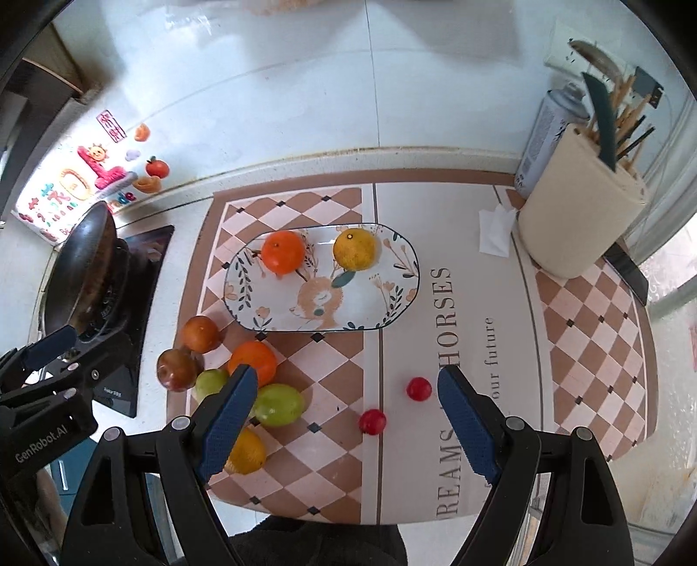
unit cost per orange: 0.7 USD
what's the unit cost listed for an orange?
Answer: The listed unit cost is 0.7 USD per orange.
Give me the range from the camera to the spot at x=426, y=376. I need it in cm. Return JSON.
Answer: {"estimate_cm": 32.4}
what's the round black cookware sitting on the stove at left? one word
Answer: pan
distance from camera to the tissue seen at x=495, y=229 in cm? Return JSON.
Answer: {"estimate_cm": 36.4}
Give me the depth of the spray can seen at x=547, y=139. I need it in cm. Return JSON.
Answer: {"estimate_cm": 27.8}
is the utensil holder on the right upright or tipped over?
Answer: upright
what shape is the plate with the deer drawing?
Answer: elongated oval
Depth of the yellow citrus seen at x=354, y=249 from the viewer in cm? Return JSON.
Answer: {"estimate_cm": 33.7}
